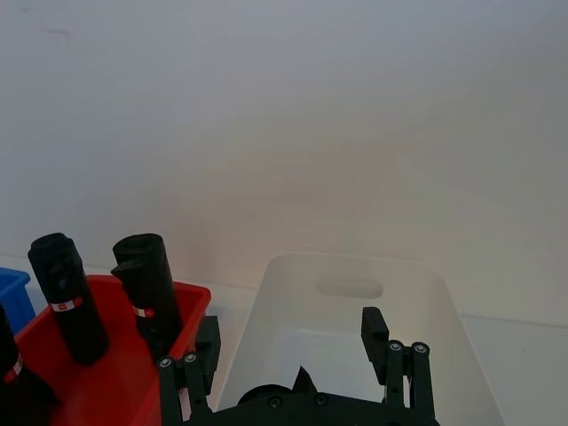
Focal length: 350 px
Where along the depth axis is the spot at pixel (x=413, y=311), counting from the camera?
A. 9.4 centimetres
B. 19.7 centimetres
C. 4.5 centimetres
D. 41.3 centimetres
D
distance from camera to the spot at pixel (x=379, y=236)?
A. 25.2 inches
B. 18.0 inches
B
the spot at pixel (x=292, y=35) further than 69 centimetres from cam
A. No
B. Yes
A
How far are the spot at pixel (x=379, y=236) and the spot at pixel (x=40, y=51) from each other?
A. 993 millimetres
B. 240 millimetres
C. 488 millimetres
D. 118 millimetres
C
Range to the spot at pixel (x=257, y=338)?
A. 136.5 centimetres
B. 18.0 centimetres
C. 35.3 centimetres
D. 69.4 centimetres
C
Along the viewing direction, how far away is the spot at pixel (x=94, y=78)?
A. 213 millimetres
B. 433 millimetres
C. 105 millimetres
B
